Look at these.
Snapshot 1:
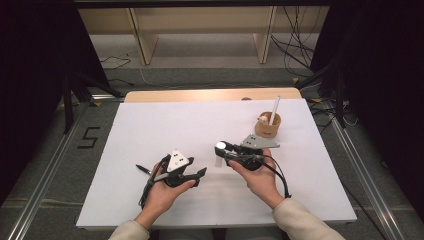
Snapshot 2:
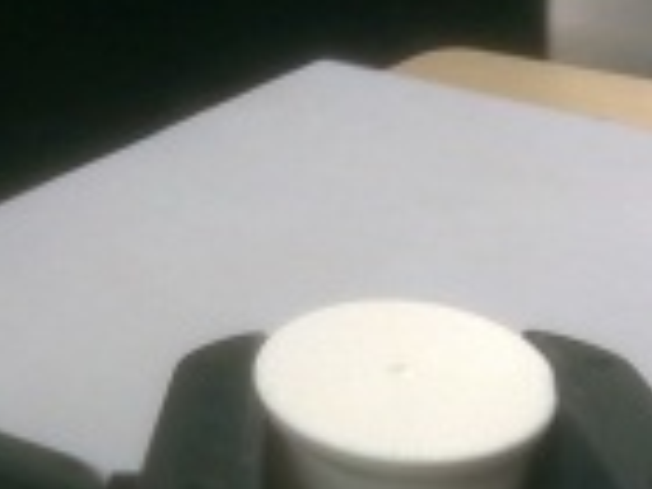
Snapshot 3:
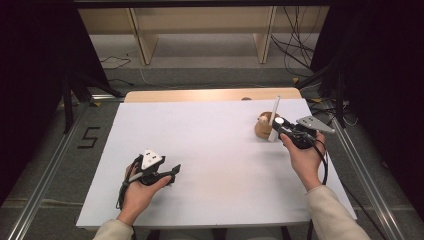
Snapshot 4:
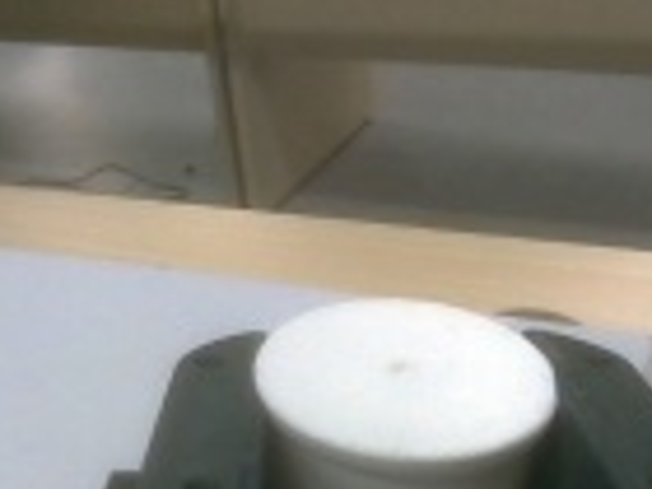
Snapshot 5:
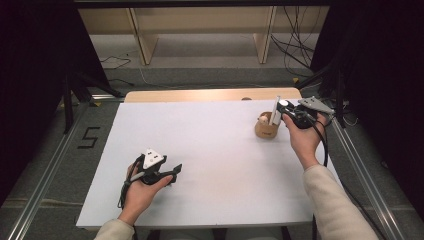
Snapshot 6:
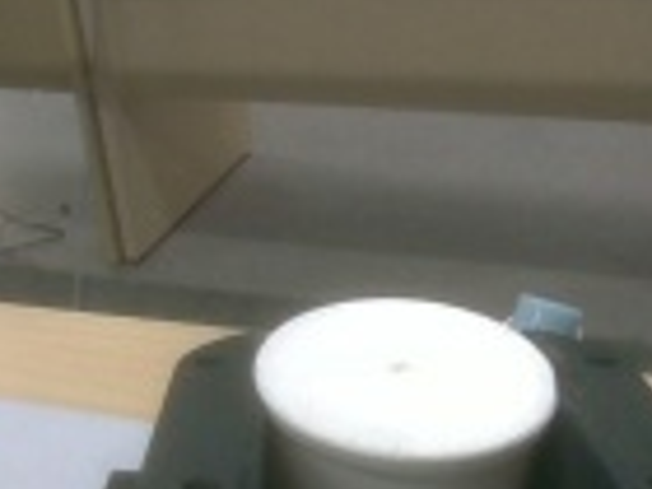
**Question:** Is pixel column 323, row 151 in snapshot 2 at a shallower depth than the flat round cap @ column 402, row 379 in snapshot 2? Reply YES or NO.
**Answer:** NO

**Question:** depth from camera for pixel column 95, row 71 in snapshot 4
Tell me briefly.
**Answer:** The depth is 277.1 centimetres.

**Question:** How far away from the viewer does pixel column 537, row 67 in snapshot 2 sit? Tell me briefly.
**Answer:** The depth is 59.5 centimetres.

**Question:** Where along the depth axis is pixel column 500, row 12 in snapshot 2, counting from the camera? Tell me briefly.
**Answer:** It's roughly 137.2 centimetres from the lens.

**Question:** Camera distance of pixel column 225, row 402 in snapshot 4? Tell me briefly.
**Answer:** Maybe 8.6 centimetres.

